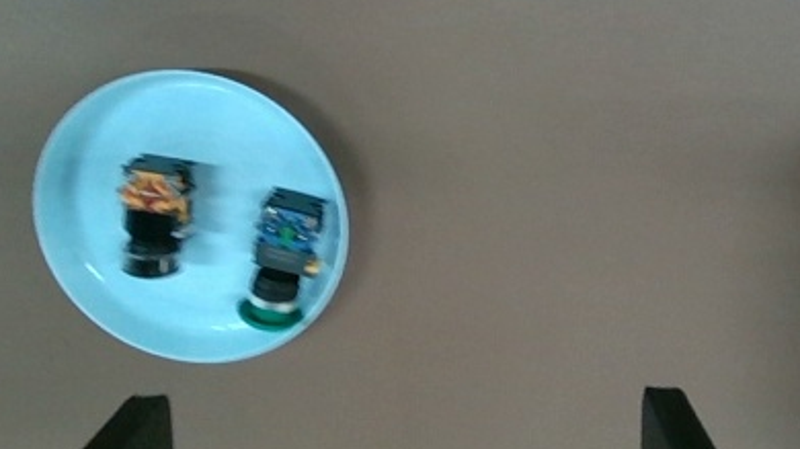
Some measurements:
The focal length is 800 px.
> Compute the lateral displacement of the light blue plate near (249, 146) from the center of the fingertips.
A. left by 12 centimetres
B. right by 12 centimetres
A. left by 12 centimetres
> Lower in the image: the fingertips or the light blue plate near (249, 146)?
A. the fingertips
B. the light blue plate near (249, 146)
A. the fingertips
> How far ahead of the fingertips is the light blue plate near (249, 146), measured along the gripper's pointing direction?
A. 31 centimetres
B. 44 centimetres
A. 31 centimetres
